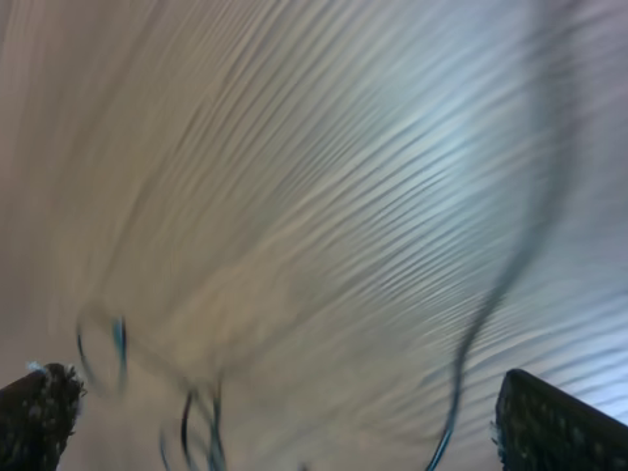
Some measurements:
the surface at 38,105 to the surface at 394,100 straight line	41.5 centimeters
the surface at 158,220 distance from lens	42.3 centimeters
viewer distance to the surface at 264,372	41.3 centimeters
camera range to the surface at 394,100	28.1 centimeters
farthest of the surface at 38,105 and the surface at 296,160	The surface at 38,105
